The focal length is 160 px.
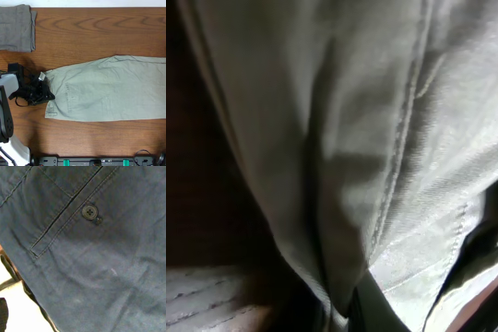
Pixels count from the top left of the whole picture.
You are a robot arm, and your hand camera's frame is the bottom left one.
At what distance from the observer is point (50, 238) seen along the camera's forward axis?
0.172 m

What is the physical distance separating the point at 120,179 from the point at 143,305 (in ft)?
0.416

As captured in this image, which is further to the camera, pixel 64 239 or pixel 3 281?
pixel 3 281

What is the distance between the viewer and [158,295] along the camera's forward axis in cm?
15.9

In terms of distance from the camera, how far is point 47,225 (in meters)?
0.171

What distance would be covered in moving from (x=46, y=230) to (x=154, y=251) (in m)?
0.111

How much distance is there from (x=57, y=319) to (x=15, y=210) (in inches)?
4.90

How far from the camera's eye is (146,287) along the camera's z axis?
160 mm

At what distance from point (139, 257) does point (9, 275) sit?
0.145 meters

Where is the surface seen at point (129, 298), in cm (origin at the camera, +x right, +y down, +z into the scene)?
(4.7, 5.0, 16.3)

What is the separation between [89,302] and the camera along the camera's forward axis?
16.8cm

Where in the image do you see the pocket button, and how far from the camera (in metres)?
(88,211), 0.165 metres

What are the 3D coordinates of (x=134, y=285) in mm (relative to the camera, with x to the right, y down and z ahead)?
(52, 36, 162)

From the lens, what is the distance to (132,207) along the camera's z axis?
0.160 metres

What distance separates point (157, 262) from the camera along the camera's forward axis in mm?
158

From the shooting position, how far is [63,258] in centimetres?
17.1
